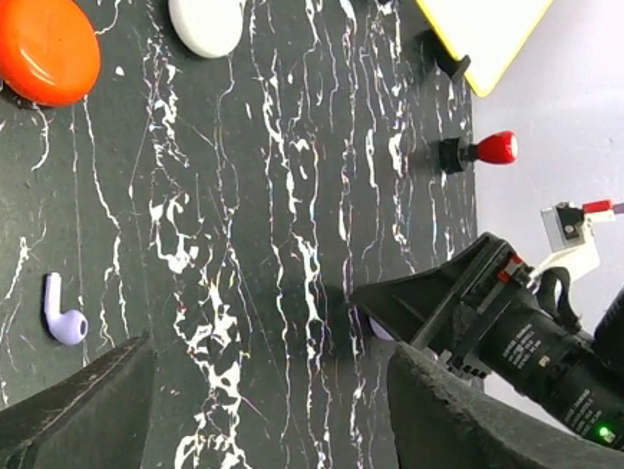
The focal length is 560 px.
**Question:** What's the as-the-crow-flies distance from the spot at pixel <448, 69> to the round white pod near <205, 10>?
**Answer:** Around 387 mm.

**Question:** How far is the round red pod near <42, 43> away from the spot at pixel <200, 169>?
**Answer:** roughly 118 mm

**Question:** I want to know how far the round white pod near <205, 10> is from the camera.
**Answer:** Maybe 318 mm.

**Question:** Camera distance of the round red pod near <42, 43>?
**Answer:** Maybe 229 mm.

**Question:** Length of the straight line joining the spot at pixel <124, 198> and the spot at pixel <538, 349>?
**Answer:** approx 283 mm

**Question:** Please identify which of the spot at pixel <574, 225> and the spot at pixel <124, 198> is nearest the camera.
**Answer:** That's the spot at pixel <124, 198>.

